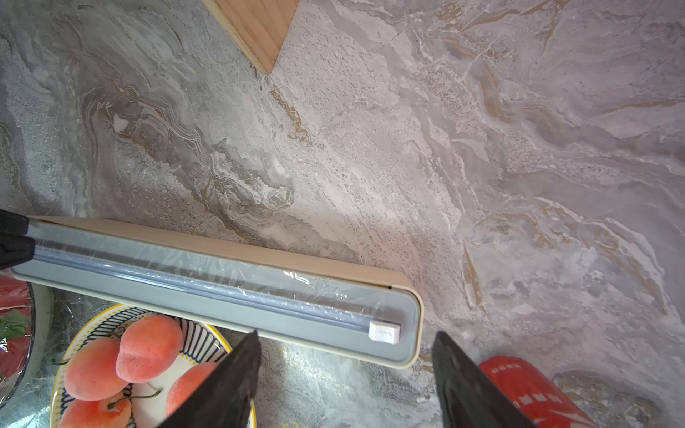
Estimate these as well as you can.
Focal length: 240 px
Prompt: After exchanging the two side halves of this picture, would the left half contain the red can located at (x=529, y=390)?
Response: yes

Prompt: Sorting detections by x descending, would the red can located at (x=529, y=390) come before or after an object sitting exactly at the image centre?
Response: before

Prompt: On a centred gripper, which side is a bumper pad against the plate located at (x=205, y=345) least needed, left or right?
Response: right

